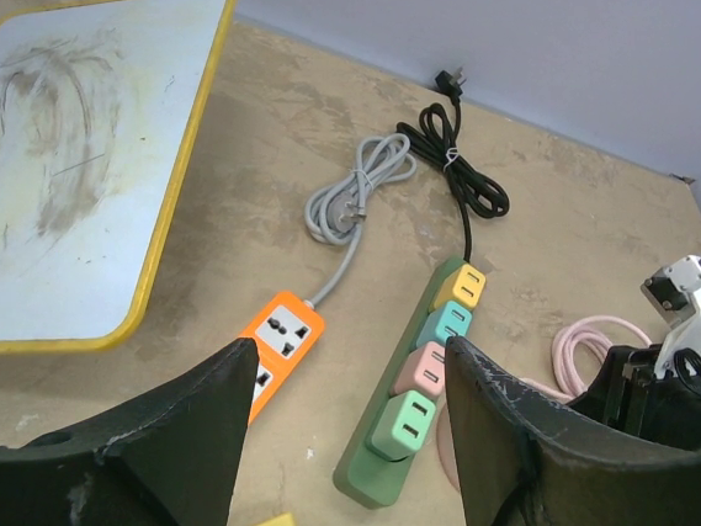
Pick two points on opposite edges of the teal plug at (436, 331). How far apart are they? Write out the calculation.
Real size ≈ 5.4 cm
Edges: (413, 348), (466, 311)
Apparent size = √((466 - 413)² + (348 - 311)²) = 65 px
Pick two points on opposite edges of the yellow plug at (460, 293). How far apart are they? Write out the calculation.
Real size ≈ 3.6 cm
Edges: (442, 283), (477, 304)
Apparent size = √((477 - 442)² + (304 - 283)²) = 41 px
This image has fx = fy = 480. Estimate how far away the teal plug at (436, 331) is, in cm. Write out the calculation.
Depth = focal length · real size / apparent size = 480 · 5.4 / 65 = 39.9 cm
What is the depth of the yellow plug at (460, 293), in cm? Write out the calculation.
Depth = focal length · real size / apparent size = 480 · 3.6 / 41 = 42.1 cm
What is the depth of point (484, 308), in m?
0.52
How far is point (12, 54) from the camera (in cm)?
36.7
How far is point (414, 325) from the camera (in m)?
0.44
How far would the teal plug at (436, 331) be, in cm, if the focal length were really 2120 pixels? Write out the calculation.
Depth = focal length · real size / apparent size = 2120 · 5.4 / 65 = 176.1 cm
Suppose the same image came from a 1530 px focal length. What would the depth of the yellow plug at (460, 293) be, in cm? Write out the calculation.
Depth = focal length · real size / apparent size = 1530 · 3.6 / 41 = 134.3 cm
